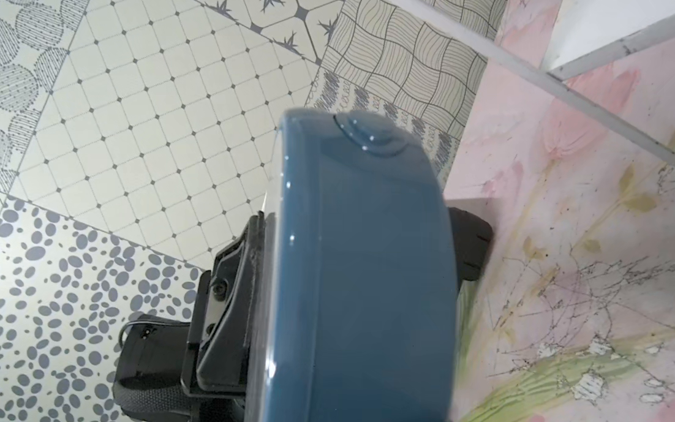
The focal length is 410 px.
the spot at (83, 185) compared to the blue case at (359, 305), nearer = The blue case at (359, 305)
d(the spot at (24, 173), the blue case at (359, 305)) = 66.8 centimeters
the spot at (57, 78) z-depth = 58.3 centimeters
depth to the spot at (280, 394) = 7.5 centimeters
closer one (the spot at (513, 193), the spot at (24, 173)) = The spot at (513, 193)
